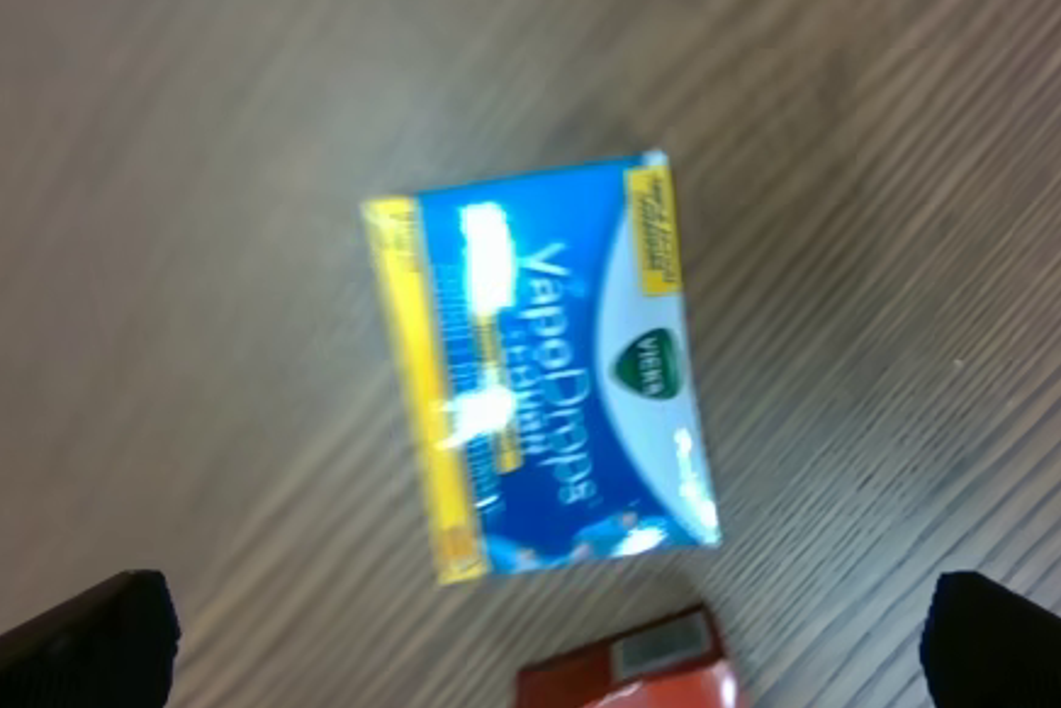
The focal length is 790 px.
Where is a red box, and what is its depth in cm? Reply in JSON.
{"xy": [629, 704], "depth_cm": 23.6}
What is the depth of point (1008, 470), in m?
0.25
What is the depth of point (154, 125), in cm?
24.4
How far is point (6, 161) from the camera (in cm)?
24.7
